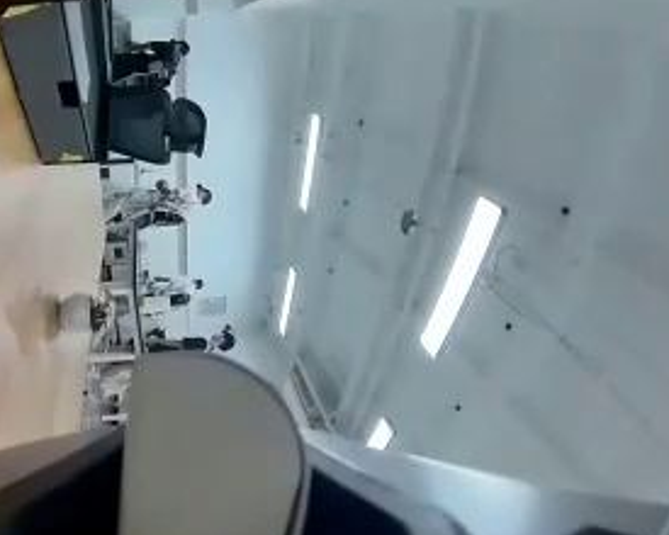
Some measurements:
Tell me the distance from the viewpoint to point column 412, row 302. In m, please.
4.23 m
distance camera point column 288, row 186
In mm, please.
5734 mm
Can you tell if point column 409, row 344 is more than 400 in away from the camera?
nope
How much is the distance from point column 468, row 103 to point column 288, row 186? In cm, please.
321 cm
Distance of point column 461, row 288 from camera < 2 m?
nope
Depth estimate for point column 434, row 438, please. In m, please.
4.22 m
